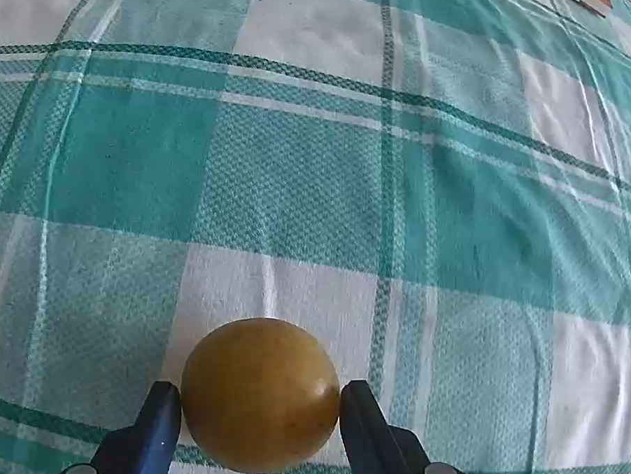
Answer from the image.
Query: open gripper how much for the yellow fruit at (260, 389)?
A. 7 cm
B. 4 cm
Result: B
Query: Quick one: depth of the yellow fruit at (260, 389)?
A. 18 cm
B. 10 cm
Result: B
